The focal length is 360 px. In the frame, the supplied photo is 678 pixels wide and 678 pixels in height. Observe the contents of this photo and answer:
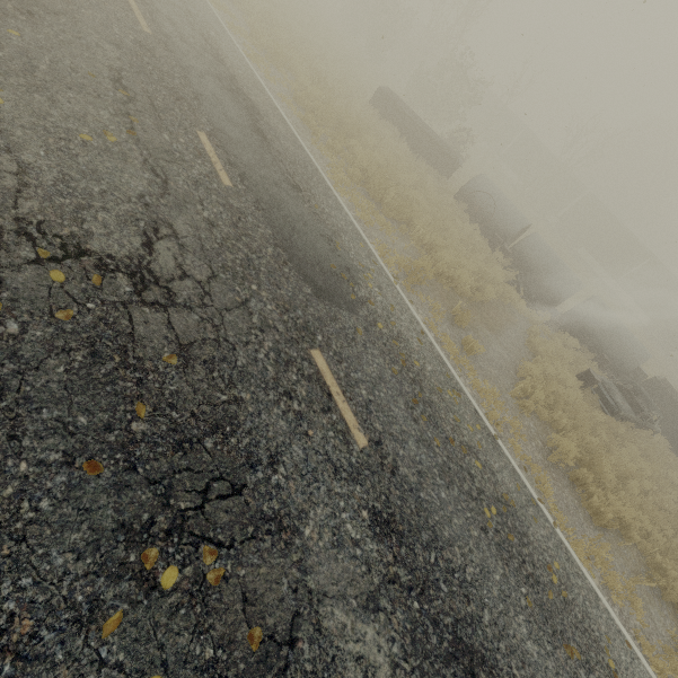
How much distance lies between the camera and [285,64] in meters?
14.7

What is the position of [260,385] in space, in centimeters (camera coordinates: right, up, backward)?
(-93, -55, -430)

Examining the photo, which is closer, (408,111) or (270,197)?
(270,197)

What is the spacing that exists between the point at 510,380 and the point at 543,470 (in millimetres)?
2554

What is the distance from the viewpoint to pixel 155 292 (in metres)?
4.23

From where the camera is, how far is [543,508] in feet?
21.6

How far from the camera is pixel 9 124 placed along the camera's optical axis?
447 centimetres

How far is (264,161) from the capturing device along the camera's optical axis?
784cm

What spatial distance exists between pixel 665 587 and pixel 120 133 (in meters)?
13.6

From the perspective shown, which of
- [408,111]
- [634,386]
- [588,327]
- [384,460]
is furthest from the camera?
[408,111]

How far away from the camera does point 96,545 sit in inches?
106

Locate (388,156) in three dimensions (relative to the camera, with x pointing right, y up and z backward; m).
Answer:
(2.02, 7.39, -14.58)

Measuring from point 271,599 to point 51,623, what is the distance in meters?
1.52

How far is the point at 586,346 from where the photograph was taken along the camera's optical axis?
626 inches

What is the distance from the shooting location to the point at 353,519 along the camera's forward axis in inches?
157

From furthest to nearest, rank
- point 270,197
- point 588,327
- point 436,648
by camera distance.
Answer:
point 588,327, point 270,197, point 436,648

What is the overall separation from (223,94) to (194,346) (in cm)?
754

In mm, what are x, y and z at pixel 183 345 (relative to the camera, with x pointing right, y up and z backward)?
(-1719, -77, -4033)

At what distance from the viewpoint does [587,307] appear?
16.4 meters

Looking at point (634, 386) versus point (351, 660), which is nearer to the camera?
point (351, 660)

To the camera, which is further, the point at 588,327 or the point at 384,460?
the point at 588,327
